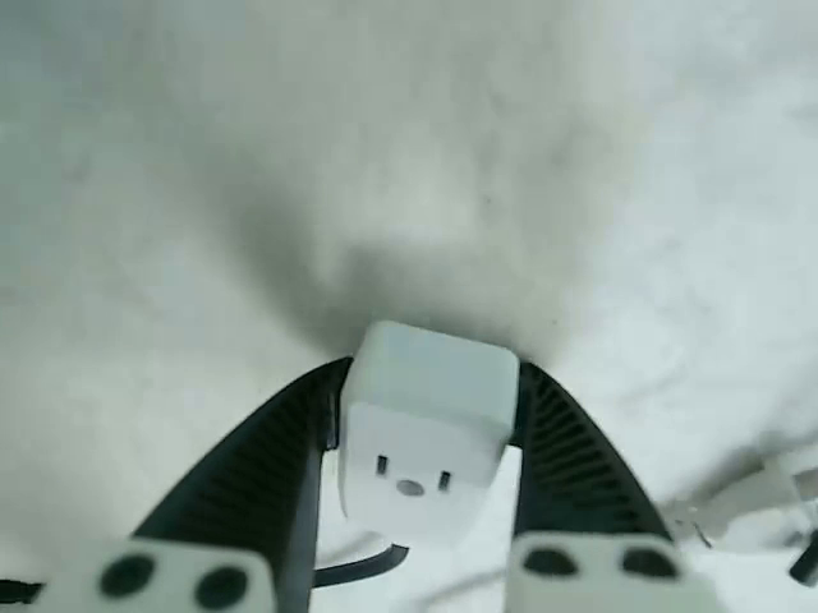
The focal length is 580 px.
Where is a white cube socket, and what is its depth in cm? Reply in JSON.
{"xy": [428, 428], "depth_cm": 10.7}
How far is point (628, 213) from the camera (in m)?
0.098
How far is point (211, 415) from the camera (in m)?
0.150
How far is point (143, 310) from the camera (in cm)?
13.0
